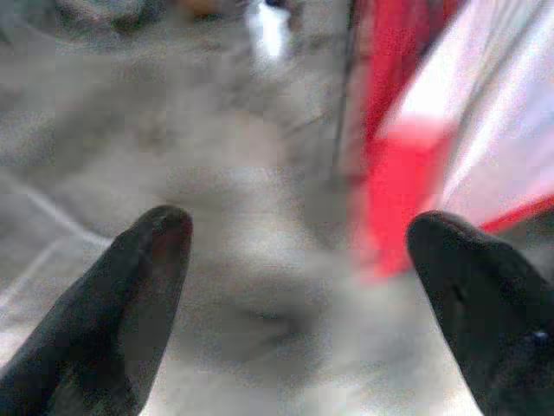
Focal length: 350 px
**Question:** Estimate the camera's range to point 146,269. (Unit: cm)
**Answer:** 6.7 cm from the camera.

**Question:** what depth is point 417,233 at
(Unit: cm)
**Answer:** 9.7 cm, roughly.

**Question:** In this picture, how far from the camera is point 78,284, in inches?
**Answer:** 2.5 in.

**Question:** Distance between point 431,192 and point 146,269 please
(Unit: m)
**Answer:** I'd say 0.496 m.

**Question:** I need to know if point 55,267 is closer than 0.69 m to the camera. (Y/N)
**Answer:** N

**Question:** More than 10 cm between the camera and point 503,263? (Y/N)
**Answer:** N

